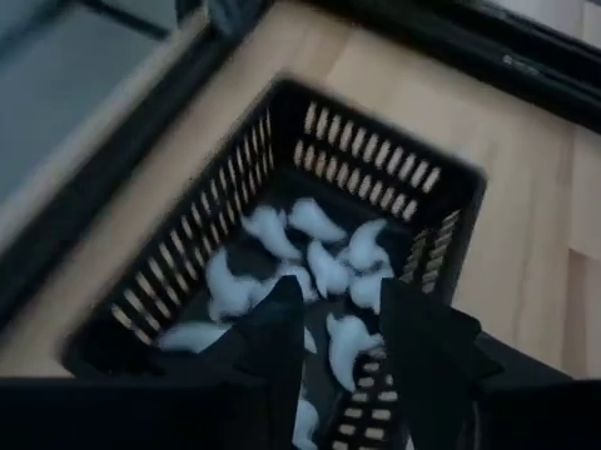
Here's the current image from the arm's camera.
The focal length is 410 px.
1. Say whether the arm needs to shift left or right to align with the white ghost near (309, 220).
Going by the photo, left.
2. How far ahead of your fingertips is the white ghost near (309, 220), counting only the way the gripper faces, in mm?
That'd be 107 mm.
